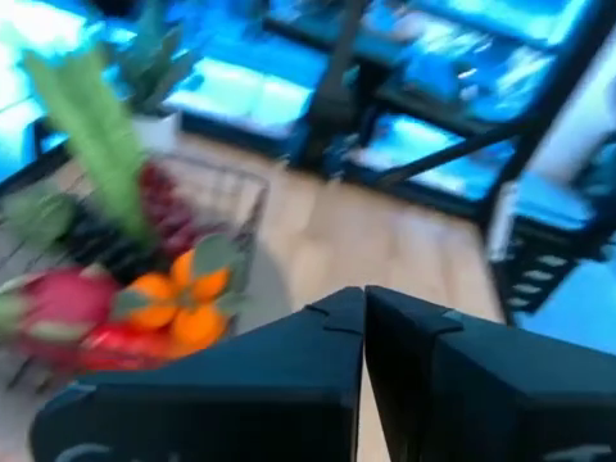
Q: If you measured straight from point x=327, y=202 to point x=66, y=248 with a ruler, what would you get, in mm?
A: 451
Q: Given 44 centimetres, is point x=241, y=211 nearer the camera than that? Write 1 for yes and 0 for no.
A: 0
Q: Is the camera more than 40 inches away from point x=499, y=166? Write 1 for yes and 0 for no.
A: 0
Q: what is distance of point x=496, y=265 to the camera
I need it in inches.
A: 28.6
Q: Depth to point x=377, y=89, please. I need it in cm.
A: 113.5
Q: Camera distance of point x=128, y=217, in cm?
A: 46.5
